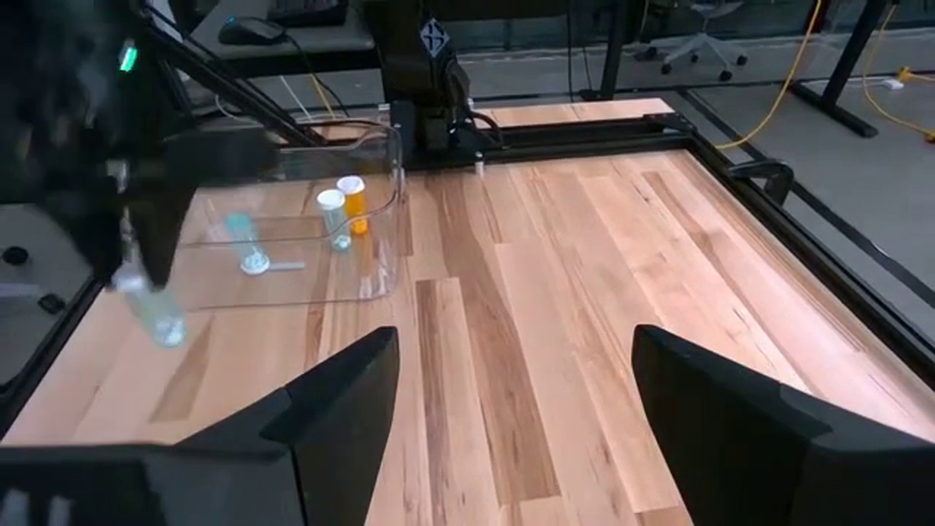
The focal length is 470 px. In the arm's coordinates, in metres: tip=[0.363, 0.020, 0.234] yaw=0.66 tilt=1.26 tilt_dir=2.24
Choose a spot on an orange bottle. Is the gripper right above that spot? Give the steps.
Orange bottle: at (351, 203)
Going straight down, the gripper lands: below the image
Error right in the image ≈ -0.151 m
Error up in the image ≈ 0.364 m
Image right, in the arm's axes = (cos(yaw), sin(yaw)) = (cos(0.66), sin(0.66)) = (0.790, 0.613)
Image up, in the arm's axes = (-sin(yaw), cos(yaw)) = (-0.613, 0.790)
Move = error right × image right + error up × image up = -0.151 × (0.790, 0.613) + 0.364 × (-0.613, 0.790) = (-0.342, 0.195) m
New position = tip + move = (0.363, 0.020) + (-0.342, 0.195) = (0.021, 0.215) m
Length of the move = √((-0.342)² + 0.195²) = 0.394 m
Lined up (within 0.02 m)? 0.394 ≥ 0.02, so no
